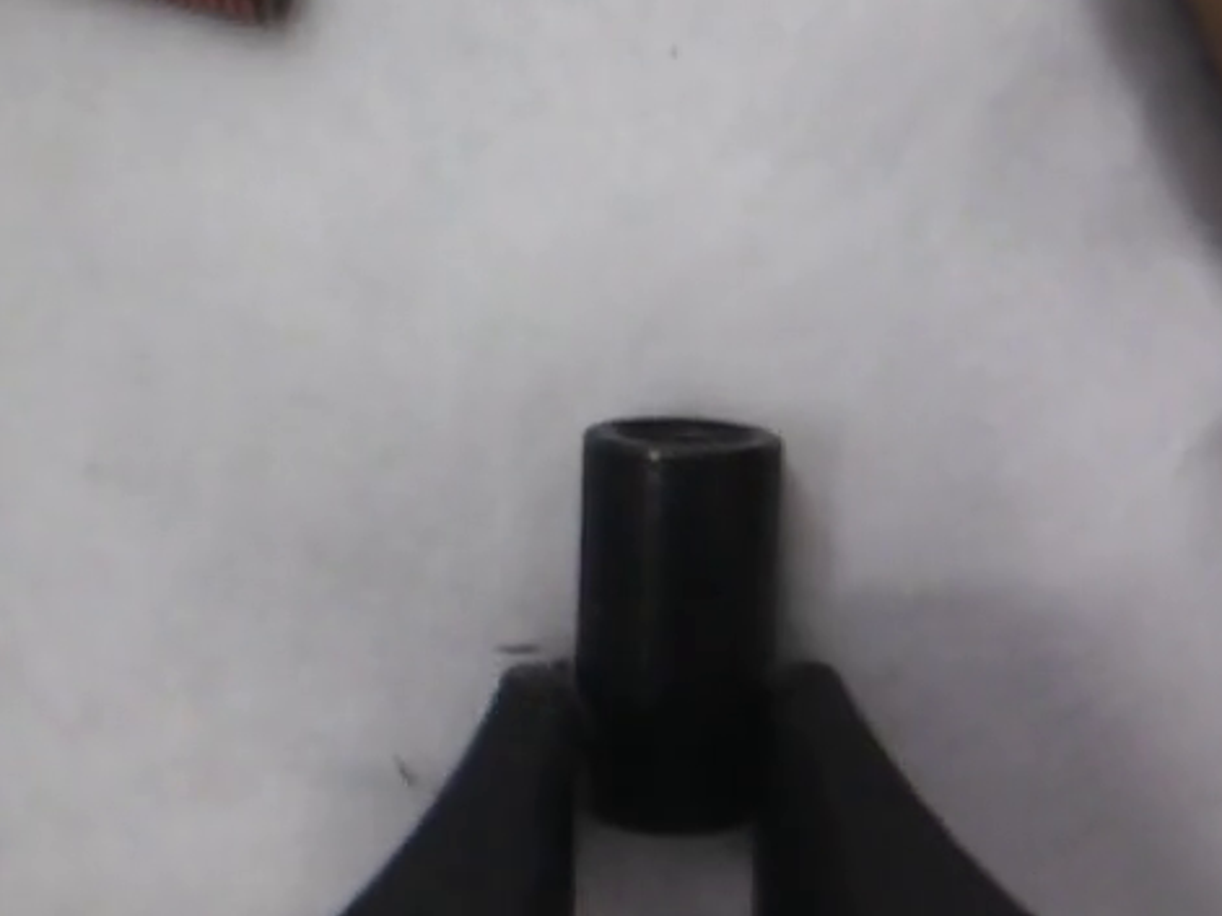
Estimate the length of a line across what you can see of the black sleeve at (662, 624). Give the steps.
True size ≈ 1.8 cm
Endpoints: (578, 622), (777, 628)
Size in pixels = √((777 − 578)² + (628 − 622)²) = 199 px
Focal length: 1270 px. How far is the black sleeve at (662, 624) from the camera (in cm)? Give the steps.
Distance from the camera = focal length × true size / size in pixels = 1270 × 1.8 / 199 = 11.5 cm
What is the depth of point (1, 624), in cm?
12.8
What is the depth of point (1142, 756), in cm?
12.4
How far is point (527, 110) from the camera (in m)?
0.119
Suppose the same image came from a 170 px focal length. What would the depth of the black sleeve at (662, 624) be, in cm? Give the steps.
Distance from the camera = focal length × true size / size in pixels = 170 × 1.8 / 199 = 1.5 cm
